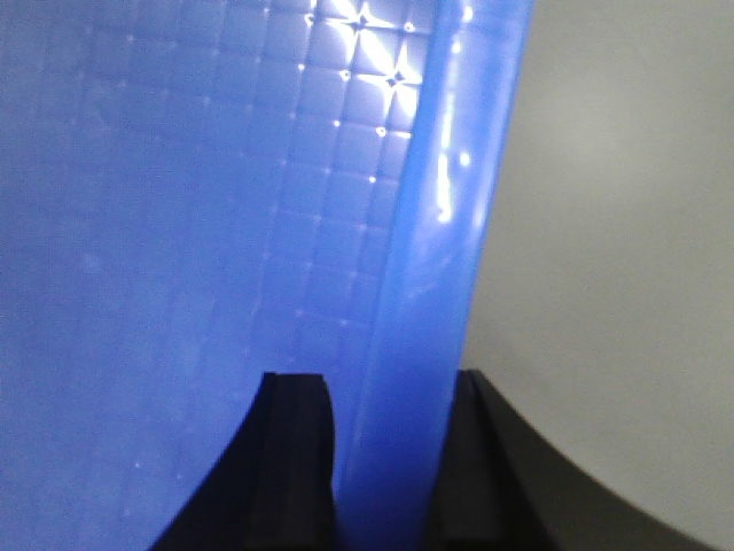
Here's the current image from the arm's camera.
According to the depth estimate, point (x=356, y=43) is twenty-six centimetres from the camera.
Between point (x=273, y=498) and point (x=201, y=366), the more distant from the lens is point (x=201, y=366).
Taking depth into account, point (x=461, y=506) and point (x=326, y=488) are two centimetres apart.
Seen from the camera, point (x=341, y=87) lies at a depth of twenty-six centimetres.
